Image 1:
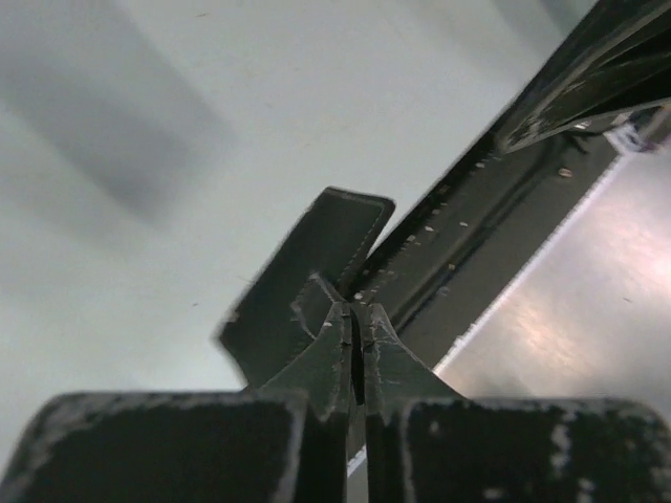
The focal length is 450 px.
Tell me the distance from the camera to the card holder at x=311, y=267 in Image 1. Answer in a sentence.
Looking through the camera, the card holder at x=311, y=267 in Image 1 is about 0.209 metres away.
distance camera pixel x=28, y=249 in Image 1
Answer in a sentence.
In camera coordinates, pixel x=28, y=249 in Image 1 has a depth of 0.366 metres.
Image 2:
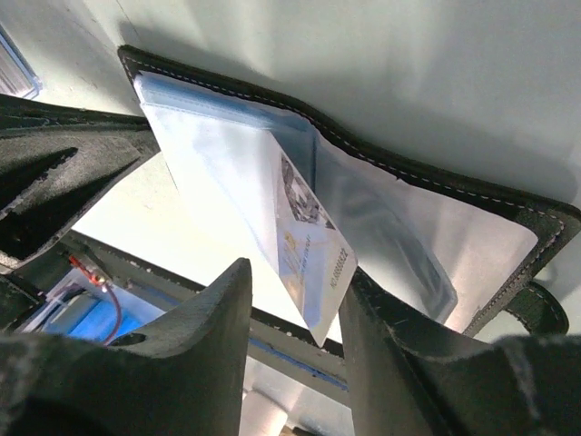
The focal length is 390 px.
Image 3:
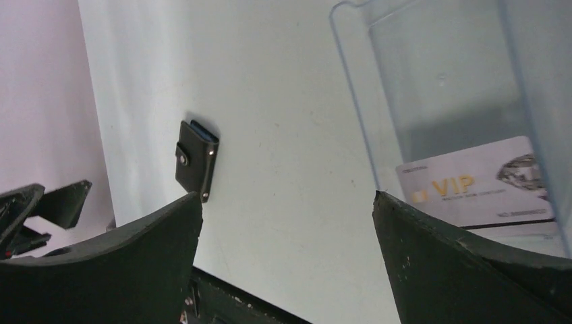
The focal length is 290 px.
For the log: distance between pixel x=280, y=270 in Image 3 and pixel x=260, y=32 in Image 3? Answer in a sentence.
Taking depth into account, pixel x=280, y=270 in Image 3 and pixel x=260, y=32 in Image 3 are 0.289 metres apart.
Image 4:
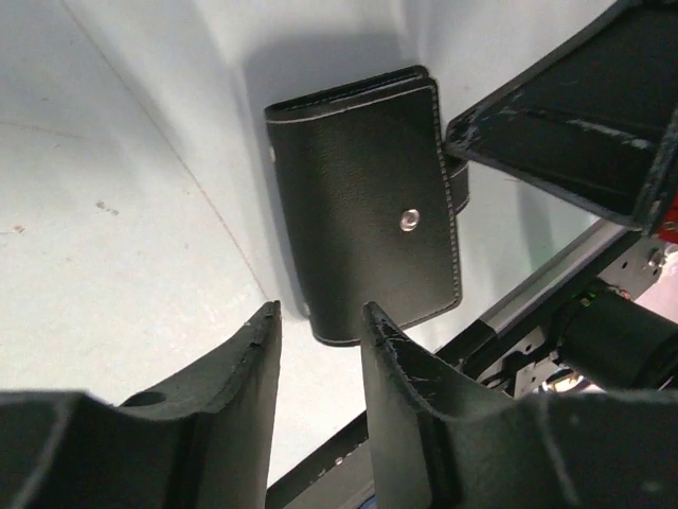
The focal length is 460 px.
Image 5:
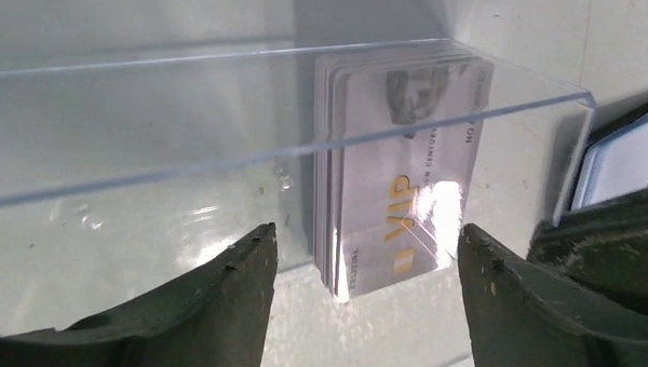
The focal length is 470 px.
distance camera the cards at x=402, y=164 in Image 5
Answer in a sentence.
From where the picture was taken, the cards at x=402, y=164 in Image 5 is about 0.153 metres away.
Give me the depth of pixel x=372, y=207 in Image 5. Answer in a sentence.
Pixel x=372, y=207 in Image 5 is at a depth of 0.157 metres.
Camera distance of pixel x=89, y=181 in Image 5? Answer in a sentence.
Judging by eye, pixel x=89, y=181 in Image 5 is 0.140 metres from the camera.
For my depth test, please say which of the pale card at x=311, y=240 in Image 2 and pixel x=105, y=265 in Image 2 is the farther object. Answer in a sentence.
Ranking the pale card at x=311, y=240 in Image 2 and pixel x=105, y=265 in Image 2 by depth, the farther comes out as pixel x=105, y=265 in Image 2.
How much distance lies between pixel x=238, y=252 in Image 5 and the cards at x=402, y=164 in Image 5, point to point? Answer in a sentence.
The 3D distance between pixel x=238, y=252 in Image 5 and the cards at x=402, y=164 in Image 5 comes to 0.062 metres.
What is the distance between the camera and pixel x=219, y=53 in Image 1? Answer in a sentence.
The distance from the camera to pixel x=219, y=53 in Image 1 is 0.377 metres.
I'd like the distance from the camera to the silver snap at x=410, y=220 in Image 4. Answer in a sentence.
Relative to the camera, the silver snap at x=410, y=220 in Image 4 sits at a depth of 0.193 metres.
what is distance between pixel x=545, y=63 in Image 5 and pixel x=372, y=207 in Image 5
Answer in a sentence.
Measured in 3D, the distance from pixel x=545, y=63 in Image 5 to pixel x=372, y=207 in Image 5 is 0.105 metres.
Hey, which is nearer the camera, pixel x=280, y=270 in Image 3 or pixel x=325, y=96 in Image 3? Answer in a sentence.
Of pixel x=280, y=270 in Image 3 and pixel x=325, y=96 in Image 3, the lower depth value goes to pixel x=325, y=96 in Image 3.
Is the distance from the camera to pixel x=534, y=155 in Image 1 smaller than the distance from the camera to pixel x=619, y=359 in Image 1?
Yes.
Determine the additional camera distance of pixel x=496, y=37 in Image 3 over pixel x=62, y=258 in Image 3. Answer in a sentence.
Relative to pixel x=62, y=258 in Image 3, pixel x=496, y=37 in Image 3 is further back by 0.133 metres.
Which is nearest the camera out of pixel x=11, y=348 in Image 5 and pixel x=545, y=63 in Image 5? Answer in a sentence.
Between pixel x=11, y=348 in Image 5 and pixel x=545, y=63 in Image 5, the one that comes first in depth is pixel x=11, y=348 in Image 5.
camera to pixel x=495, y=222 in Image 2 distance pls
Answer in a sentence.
The distance from the camera to pixel x=495, y=222 in Image 2 is 0.106 metres.
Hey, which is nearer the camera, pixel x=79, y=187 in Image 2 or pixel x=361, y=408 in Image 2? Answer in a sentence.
Of pixel x=361, y=408 in Image 2 and pixel x=79, y=187 in Image 2, the one nearer the lens is pixel x=361, y=408 in Image 2.
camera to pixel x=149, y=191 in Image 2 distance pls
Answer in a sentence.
The estimated depth of pixel x=149, y=191 in Image 2 from the camera is 0.245 metres.
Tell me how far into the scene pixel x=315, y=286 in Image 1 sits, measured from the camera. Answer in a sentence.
The distance from the camera to pixel x=315, y=286 in Image 1 is 0.200 metres.
